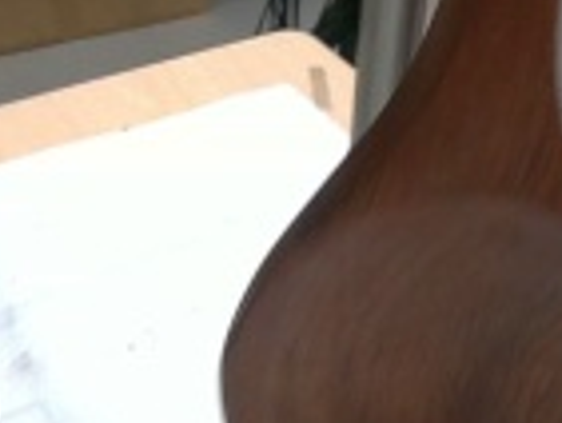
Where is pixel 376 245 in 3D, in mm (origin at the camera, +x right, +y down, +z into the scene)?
(13, 5, 121)

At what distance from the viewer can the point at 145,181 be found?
576 millimetres

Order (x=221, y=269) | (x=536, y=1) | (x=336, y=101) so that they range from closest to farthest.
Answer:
(x=536, y=1) → (x=221, y=269) → (x=336, y=101)

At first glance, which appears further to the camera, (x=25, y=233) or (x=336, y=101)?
(x=336, y=101)

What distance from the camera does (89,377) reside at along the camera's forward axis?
1.453ft

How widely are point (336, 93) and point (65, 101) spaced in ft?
0.69

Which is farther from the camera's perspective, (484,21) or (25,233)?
(25,233)

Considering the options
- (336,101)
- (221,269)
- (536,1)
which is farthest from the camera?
(336,101)

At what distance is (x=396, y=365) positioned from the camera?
0.14 m

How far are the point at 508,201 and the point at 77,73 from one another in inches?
78.23

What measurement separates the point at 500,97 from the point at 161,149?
1.671ft

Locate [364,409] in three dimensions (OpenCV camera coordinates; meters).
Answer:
(0.014, 0.033, 0.141)

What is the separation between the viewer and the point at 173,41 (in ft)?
7.01

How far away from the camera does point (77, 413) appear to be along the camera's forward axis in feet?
1.40

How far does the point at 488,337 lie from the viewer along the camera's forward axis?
130mm

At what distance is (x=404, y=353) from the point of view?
0.437ft

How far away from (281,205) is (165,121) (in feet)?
0.41

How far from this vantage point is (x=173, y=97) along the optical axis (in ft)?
2.23

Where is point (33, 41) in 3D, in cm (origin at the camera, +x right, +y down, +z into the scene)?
(-58.8, -40.3, 209.6)

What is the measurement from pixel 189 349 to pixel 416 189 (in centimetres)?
35.9

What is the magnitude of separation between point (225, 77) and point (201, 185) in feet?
0.53

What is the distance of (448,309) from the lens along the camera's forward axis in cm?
12.7

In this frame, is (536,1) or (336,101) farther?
(336,101)
